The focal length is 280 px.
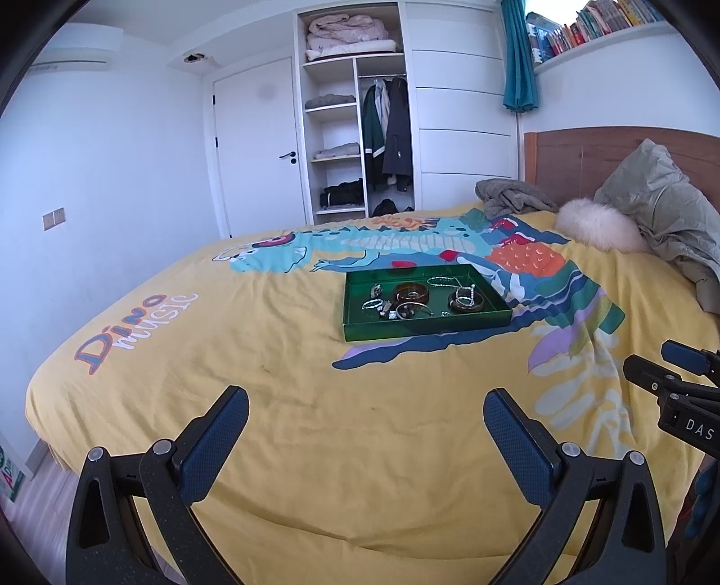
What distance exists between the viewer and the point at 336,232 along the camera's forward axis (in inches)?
43.60

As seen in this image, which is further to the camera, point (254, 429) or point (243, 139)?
point (243, 139)

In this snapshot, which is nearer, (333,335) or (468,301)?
(333,335)

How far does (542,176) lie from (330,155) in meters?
1.379

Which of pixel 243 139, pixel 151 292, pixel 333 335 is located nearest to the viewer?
pixel 333 335

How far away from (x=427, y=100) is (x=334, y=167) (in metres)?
0.983

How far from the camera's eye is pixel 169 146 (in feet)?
5.184

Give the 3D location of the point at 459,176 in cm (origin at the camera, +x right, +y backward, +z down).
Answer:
(61.0, -160.0, -85.1)

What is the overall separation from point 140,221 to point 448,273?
2.064 metres

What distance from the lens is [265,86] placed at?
69.61 inches

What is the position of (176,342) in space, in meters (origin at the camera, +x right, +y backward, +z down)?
(-0.389, -0.469, 0.073)

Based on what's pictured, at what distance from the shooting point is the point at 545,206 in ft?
2.897

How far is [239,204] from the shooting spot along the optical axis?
2.345 m

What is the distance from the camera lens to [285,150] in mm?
2076

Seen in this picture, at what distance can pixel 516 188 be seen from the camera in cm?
91.9

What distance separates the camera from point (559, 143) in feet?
3.063

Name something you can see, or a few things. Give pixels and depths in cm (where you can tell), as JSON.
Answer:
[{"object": "thin silver bangle", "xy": [414, 309]}, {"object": "yellow dinosaur-print duvet", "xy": [315, 405], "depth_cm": 34.7}, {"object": "silver chain", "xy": [450, 282]}, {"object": "wooden headboard", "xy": [585, 158]}]

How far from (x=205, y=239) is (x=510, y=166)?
262.7cm
